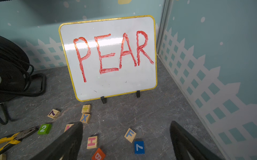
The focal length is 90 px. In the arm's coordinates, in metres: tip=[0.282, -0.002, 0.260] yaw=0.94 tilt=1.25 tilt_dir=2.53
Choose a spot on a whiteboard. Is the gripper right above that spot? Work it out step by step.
Whiteboard: at (111, 86)
Where the gripper would land: (131, 158)
Offset right in the picture ≈ -0.079 m
Offset up in the picture ≈ 0.215 m
Picture right, in the arm's axes = (cos(yaw), sin(yaw)) = (cos(0.94), sin(0.94)) = (0.590, 0.808)
Picture up, in the arm's axes = (-sin(yaw), cos(yaw)) = (-0.808, 0.590)
Move = offset right × picture right + offset up × picture up = -0.079 × (0.590, 0.808) + 0.215 × (-0.808, 0.590) = (-0.220, 0.063) m
Target = tip + move = (0.282, -0.002) + (-0.220, 0.063) = (0.062, 0.061) m
Distance to move = √((-0.220)² + 0.063²) = 0.229 m
Lined up (within 0.02 m)? 0.229 ≥ 0.02, so no
